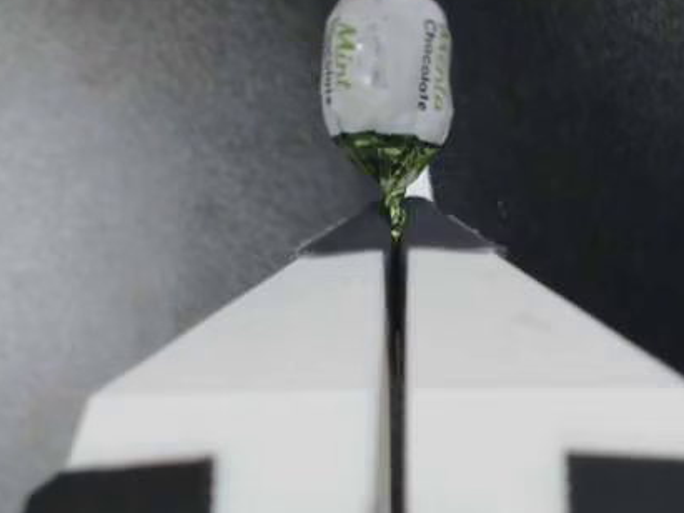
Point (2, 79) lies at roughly 34.8 cm from the camera.
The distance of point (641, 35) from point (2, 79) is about 20.4 cm.
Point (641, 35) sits 31.9 cm from the camera.
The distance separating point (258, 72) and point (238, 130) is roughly 1.9 cm.
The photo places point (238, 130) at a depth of 33.5 cm.
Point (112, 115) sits 34.2 cm from the camera.
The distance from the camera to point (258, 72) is 33.5 cm.
